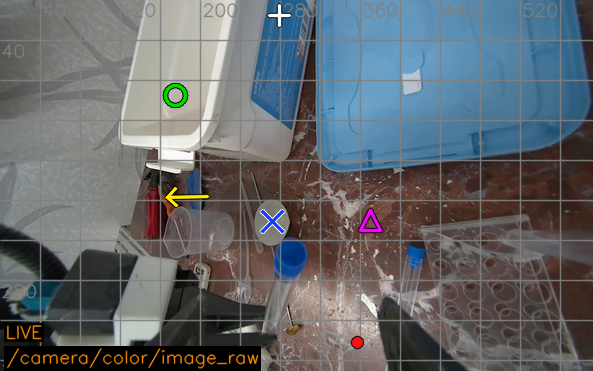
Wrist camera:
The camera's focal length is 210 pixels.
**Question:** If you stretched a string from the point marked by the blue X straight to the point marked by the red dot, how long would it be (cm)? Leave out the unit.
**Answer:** 18

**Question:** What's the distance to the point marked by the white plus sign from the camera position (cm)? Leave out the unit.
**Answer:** 27

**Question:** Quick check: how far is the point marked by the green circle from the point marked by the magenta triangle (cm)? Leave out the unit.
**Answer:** 37

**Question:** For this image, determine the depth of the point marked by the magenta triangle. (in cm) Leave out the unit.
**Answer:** 27

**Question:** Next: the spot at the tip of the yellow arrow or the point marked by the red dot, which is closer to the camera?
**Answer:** point marked by the red dot

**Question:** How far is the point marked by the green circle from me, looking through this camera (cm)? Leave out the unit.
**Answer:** 37

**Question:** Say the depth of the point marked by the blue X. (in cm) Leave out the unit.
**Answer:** 33

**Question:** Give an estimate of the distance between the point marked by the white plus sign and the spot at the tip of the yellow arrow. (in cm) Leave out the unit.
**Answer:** 44

